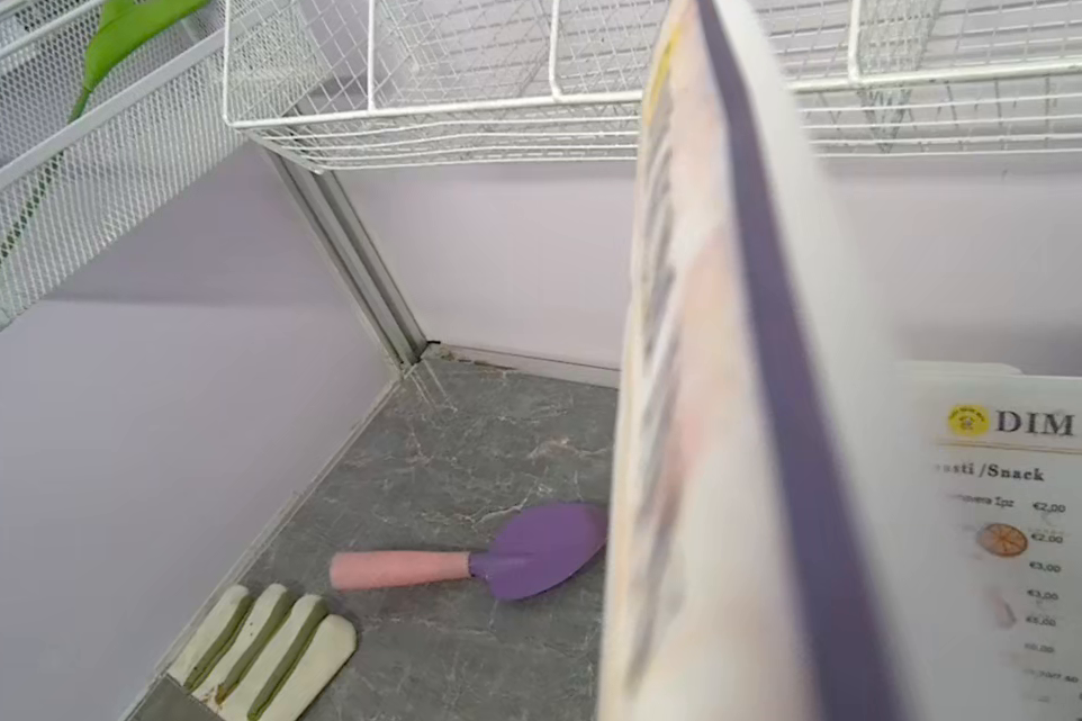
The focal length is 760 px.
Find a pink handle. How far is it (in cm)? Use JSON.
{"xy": [358, 568], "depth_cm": 54.7}
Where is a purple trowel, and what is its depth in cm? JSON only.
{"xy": [546, 540], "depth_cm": 54.6}
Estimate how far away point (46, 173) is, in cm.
40.0
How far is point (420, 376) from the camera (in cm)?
73.0
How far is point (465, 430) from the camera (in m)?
0.668
